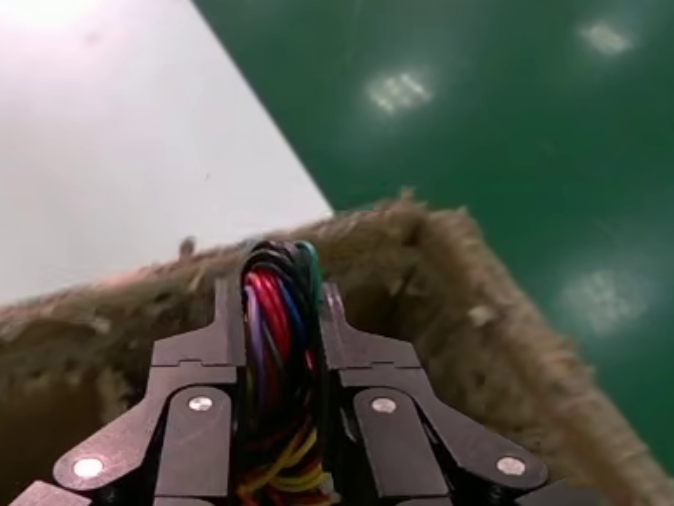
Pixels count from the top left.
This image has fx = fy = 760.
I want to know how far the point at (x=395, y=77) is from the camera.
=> 68.7 centimetres
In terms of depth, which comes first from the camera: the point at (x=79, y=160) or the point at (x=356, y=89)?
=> the point at (x=79, y=160)
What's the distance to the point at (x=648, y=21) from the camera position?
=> 81.0 centimetres
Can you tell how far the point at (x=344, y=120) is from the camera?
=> 64.1 centimetres
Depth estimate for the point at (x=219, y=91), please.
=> 63.0 centimetres
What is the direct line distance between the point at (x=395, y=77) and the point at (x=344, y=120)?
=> 7.7 centimetres
